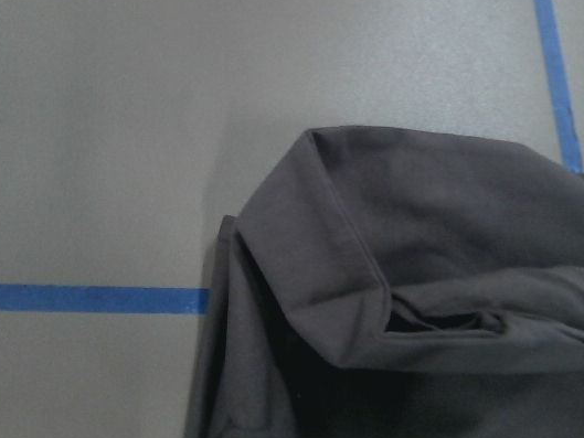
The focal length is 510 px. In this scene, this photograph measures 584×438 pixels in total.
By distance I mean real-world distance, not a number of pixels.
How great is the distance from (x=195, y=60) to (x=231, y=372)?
0.14 meters

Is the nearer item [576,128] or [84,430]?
[84,430]

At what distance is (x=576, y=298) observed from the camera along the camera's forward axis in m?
0.20

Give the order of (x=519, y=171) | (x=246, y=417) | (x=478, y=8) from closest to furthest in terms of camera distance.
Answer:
(x=246, y=417) < (x=519, y=171) < (x=478, y=8)

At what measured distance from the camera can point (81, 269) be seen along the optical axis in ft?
0.66

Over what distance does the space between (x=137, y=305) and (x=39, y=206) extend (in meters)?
0.06

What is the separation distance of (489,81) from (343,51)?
0.231ft

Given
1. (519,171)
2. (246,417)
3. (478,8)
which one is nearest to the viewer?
(246,417)

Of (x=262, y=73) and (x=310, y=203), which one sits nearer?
(x=310, y=203)

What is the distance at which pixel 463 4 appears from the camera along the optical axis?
0.25m

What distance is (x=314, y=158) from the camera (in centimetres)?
20.1

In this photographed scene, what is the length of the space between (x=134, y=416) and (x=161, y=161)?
10.0 cm

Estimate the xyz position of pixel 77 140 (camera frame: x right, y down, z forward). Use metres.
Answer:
(-0.090, -0.033, 0.216)

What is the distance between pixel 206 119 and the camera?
22.3 centimetres

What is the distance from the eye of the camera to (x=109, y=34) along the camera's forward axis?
0.760ft

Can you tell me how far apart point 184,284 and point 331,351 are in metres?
0.07

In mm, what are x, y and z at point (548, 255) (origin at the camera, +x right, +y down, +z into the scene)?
(107, 15, 213)

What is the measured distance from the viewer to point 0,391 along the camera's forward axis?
187mm

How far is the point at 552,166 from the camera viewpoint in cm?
22.0

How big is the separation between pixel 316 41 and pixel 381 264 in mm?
109

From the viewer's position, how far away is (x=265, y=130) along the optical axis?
224mm

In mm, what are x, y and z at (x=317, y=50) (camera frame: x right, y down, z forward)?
(12, -78, 238)

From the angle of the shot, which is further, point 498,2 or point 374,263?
point 498,2
